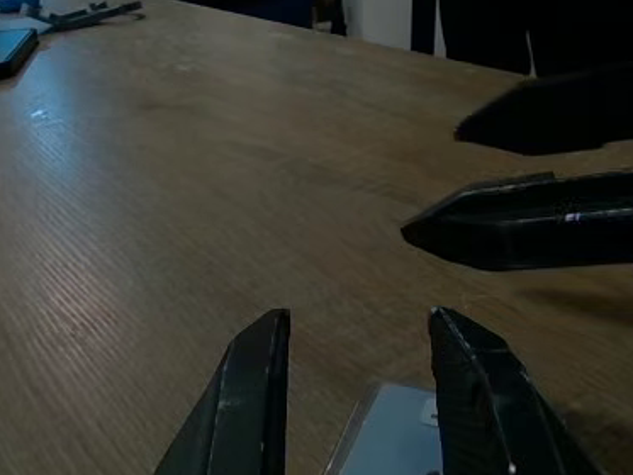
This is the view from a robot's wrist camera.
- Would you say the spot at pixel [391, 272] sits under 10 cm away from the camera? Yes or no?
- No.
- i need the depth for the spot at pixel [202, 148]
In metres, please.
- 0.446 m.
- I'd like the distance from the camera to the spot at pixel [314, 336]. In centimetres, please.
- 26.4 cm.
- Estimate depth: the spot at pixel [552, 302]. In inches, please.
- 11.0 in.
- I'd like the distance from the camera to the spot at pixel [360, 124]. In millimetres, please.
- 477 mm.
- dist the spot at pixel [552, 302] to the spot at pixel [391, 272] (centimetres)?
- 6.8 cm.
